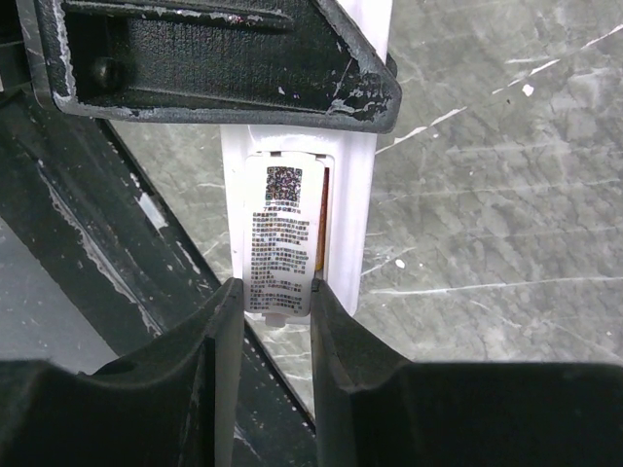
Prompt: Estimate how far from the lens the spot at <90, 182> is.
[A] 312 mm [B] 57 mm [C] 101 mm [D] 177 mm
Response: A

Prompt: Which is further into the scene, the spot at <178, 270> or the spot at <349, 167>?
[A] the spot at <178, 270> [B] the spot at <349, 167>
Response: A

Prompt: How far is the spot at <59, 107> from me, looking through this camera?
[A] 153 mm [B] 95 mm
Response: B

